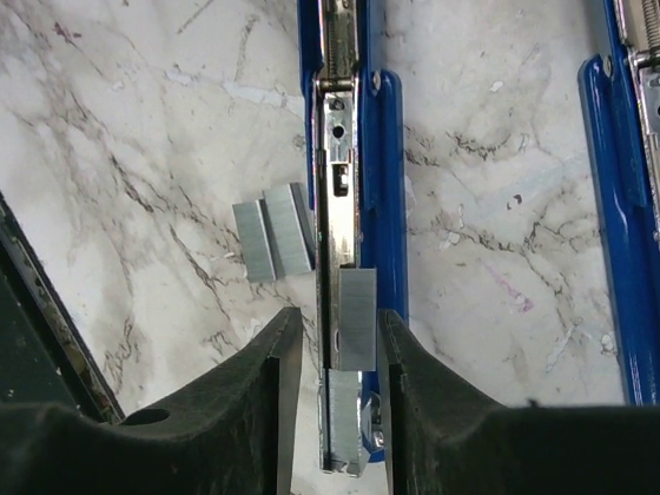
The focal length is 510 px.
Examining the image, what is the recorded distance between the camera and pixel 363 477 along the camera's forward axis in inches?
8.57

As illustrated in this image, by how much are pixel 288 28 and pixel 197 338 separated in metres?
0.136

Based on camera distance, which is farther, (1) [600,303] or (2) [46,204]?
(2) [46,204]

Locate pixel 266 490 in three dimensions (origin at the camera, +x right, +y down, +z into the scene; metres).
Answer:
(-0.011, 0.043, 0.091)

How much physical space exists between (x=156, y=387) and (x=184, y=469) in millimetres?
210

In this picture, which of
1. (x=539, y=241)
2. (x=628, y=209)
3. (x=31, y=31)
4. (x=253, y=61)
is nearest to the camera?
(x=628, y=209)

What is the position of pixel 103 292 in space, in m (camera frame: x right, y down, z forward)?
(-0.106, 0.021, 0.245)

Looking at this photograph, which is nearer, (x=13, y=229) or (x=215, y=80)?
(x=215, y=80)

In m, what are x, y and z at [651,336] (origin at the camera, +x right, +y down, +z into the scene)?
(0.106, 0.029, 0.161)

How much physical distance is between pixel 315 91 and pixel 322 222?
0.043 metres

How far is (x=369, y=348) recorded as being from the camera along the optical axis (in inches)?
6.66

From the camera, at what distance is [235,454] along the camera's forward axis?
0.069m

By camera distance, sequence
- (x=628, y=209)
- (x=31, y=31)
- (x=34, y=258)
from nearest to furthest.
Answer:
(x=628, y=209) < (x=31, y=31) < (x=34, y=258)

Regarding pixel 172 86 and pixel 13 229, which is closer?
pixel 172 86

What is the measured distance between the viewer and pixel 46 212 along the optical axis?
24.7 cm

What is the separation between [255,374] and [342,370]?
0.286 feet

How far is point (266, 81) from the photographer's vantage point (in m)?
0.200

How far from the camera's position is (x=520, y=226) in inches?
7.03

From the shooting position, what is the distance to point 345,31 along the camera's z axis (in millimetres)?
162

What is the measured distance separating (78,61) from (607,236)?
0.223 meters

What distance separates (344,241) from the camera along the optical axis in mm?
171

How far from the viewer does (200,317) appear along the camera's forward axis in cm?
22.9

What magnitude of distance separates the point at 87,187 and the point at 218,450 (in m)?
0.206
